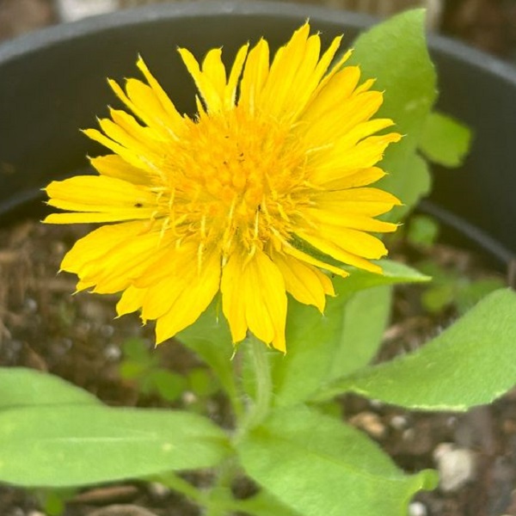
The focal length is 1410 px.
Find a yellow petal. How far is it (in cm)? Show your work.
Location: (101, 197)
Edge pixels: (45, 189), (156, 203)
Size in pixels = sqrt((156 - 45)**2 + (203 - 189)**2) = 112 px
Physical size ~ 2.0 cm
Distance = focal length * physical size / size in pixels = 1410 * 2.0 / 112 = 25.2 cm
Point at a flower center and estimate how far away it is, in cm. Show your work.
Location: (236, 181)
Edge pixels: (168, 218), (299, 144)
Size in pixels = sqrt((299 - 168)**2 + (218 - 144)**2) = 150 px
Physical size ~ 2.7 cm
Distance = focal length * physical size / size in pixels = 1410 * 2.7 / 150 = 25.4 cm
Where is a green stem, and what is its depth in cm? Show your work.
Location: (261, 387)
Edge pixels: (237, 439), (262, 342)
Size in pixels = sqrt((262 - 237)**2 + (439 - 342)**2) = 100 px
Physical size ~ 2.0 cm
Distance = focal length * physical size / size in pixels = 1410 * 2.0 / 100 = 28.2 cm
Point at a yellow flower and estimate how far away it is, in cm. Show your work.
Location: (233, 191)
Edge pixels: (68, 271), (380, 103)
Size in pixels = sqrt((380 - 68)**2 + (271 - 103)**2) = 354 px
Physical size ~ 6.3 cm
Distance = focal length * physical size / size in pixels = 1410 * 6.3 / 354 = 25.1 cm
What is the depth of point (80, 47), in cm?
36.2
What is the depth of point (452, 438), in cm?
35.0
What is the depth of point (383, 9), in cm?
44.9
